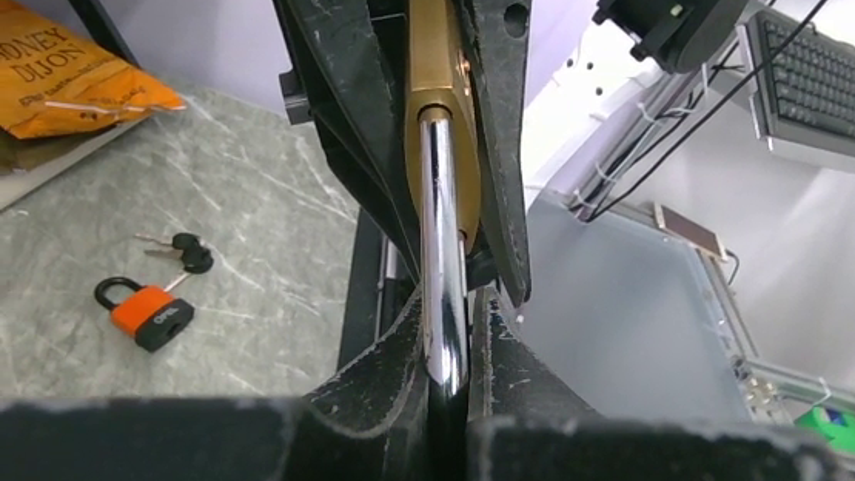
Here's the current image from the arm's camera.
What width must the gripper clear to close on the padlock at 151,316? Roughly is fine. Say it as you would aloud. Forty-one millimetres
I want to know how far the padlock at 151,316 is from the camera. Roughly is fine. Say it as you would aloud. Four hundred sixty-two millimetres
